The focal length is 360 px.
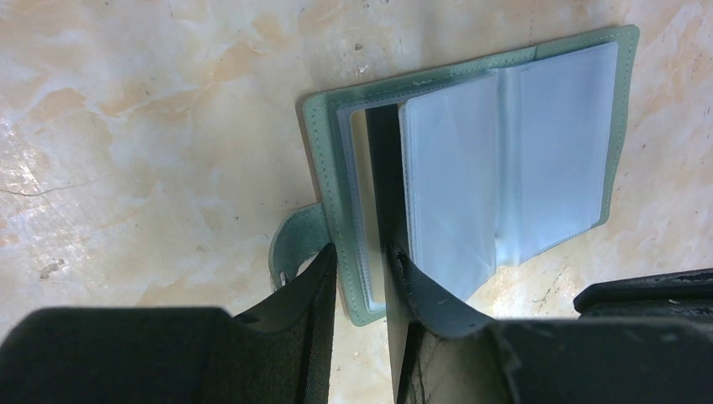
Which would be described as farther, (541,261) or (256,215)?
(541,261)

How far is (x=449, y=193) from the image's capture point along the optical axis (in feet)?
0.505

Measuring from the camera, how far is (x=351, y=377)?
18.3cm

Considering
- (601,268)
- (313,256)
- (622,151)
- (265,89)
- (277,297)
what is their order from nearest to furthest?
1. (277,297)
2. (265,89)
3. (313,256)
4. (622,151)
5. (601,268)

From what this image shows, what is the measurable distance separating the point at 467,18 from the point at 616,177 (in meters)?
0.137

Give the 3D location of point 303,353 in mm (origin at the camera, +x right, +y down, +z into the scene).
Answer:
(-11, 28, 67)

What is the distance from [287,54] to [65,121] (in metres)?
0.069

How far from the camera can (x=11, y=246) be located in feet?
0.363

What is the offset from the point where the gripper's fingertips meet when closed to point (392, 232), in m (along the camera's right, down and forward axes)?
(0.012, -0.007, 0.002)

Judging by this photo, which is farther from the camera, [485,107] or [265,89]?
[485,107]

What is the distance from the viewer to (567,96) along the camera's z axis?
0.166 meters

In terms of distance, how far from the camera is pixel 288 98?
0.413 ft

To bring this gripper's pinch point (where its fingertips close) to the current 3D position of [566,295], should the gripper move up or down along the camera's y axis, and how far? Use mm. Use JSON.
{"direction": "down", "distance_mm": 40}

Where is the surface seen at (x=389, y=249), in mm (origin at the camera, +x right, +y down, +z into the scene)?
(10, 17, 133)

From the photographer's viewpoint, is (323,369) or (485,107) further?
(485,107)

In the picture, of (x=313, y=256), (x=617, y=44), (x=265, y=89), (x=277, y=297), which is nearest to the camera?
(x=277, y=297)

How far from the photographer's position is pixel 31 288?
0.382 ft

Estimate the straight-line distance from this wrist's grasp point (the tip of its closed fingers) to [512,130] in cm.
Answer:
8.4

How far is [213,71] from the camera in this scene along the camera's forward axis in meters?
0.115

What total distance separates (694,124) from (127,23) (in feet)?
0.954

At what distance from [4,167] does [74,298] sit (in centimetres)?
4.7

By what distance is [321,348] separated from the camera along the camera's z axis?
0.095 m

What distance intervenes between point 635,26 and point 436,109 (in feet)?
0.390

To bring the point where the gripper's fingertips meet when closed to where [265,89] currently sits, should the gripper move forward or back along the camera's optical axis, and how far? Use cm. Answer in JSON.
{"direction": "back", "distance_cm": 2.7}

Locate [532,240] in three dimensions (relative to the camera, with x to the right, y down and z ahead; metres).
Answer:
(0.087, 0.020, 0.185)

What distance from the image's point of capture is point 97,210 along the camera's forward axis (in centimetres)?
11.6

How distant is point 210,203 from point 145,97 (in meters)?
0.039
